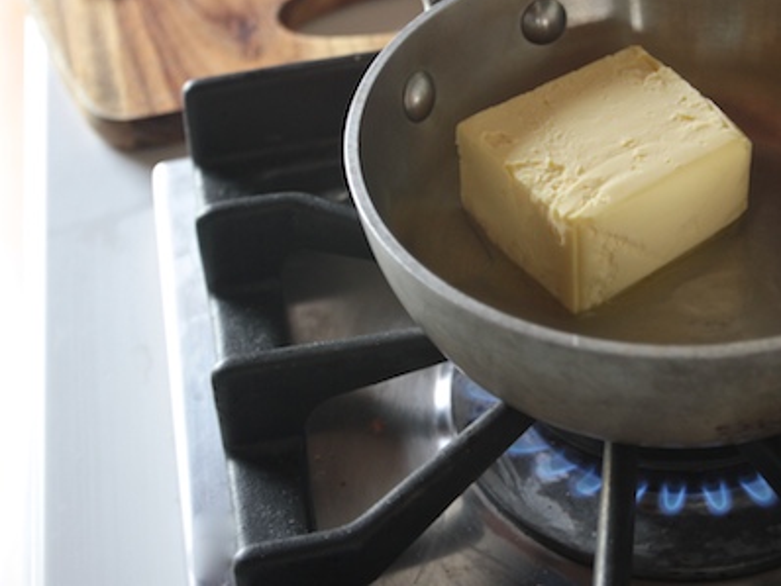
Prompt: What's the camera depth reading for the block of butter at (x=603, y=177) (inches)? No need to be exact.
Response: Along the camera's viewing axis, the block of butter at (x=603, y=177) is 22 inches out.

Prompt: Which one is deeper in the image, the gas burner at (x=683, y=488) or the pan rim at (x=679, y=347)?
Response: Comparing the pan rim at (x=679, y=347) with the gas burner at (x=683, y=488), the object at greater depth is the gas burner.

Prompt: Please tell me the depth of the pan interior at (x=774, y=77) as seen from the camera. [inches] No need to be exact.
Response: The estimated depth of the pan interior at (x=774, y=77) from the camera is 25 inches.

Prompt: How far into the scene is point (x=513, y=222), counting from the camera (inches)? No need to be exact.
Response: Point (x=513, y=222) lies at roughly 23 inches from the camera.

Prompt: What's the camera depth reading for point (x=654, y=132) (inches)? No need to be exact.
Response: From the look of it, point (x=654, y=132) is 23 inches from the camera.

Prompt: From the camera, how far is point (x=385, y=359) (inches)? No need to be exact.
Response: The camera's distance to point (x=385, y=359) comes out to 22 inches.

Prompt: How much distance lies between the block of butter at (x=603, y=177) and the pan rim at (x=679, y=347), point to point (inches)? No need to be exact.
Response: The estimated distance from the pan rim at (x=679, y=347) to the block of butter at (x=603, y=177) is 4 inches.

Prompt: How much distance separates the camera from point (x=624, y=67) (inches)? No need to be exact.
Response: Along the camera's viewing axis, point (x=624, y=67) is 23 inches out.

